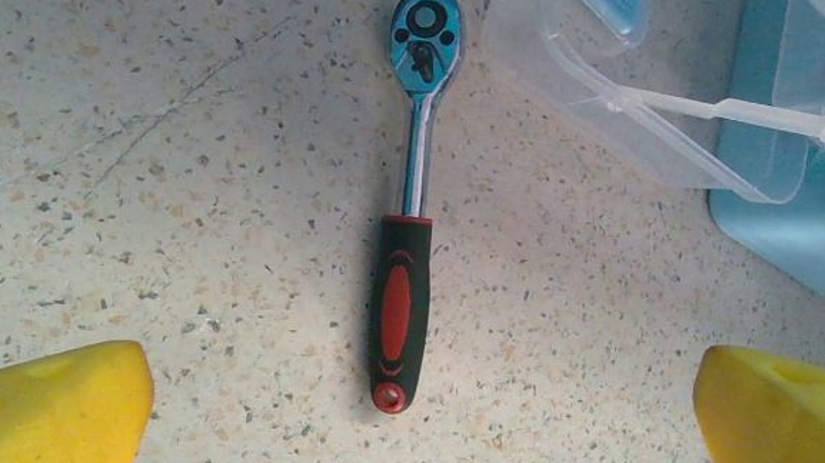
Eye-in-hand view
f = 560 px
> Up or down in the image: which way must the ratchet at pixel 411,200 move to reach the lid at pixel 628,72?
up
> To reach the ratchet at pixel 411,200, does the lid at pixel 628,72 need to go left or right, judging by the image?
left
